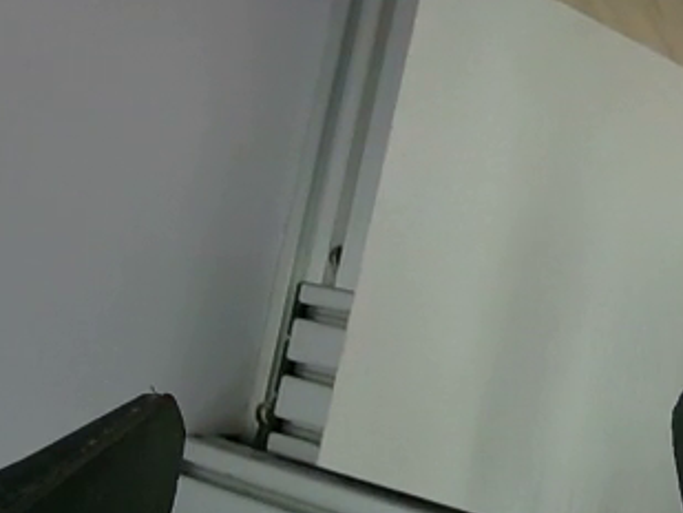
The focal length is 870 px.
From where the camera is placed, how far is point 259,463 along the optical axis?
0.426 m

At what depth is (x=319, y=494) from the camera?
406mm

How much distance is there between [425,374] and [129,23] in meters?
0.198

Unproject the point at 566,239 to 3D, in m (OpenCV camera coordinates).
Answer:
(0.097, -0.007, 0.365)

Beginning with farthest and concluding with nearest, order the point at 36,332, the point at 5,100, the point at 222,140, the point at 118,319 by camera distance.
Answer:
the point at 222,140 > the point at 118,319 > the point at 36,332 > the point at 5,100

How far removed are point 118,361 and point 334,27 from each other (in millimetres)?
211

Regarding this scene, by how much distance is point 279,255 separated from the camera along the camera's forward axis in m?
0.467

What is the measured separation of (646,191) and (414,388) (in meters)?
0.133

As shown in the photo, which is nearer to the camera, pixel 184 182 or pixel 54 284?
pixel 54 284

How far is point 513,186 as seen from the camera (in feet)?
1.251

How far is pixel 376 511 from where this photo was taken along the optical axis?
388 millimetres

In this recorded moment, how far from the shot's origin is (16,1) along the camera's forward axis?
33.3cm

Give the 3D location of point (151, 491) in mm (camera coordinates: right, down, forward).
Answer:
(-29, 36, 135)

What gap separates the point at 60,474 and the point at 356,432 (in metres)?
0.302

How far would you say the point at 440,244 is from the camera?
39.5cm

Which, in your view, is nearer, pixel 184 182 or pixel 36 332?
pixel 36 332

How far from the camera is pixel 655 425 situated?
334 millimetres

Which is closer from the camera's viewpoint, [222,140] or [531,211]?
[531,211]

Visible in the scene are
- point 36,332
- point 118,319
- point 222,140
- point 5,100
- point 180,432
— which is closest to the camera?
point 180,432

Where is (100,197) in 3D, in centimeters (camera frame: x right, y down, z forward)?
(-10.2, -2.5, 38.2)

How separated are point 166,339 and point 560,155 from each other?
208 millimetres

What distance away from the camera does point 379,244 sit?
41.1 centimetres

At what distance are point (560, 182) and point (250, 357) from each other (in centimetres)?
19.2
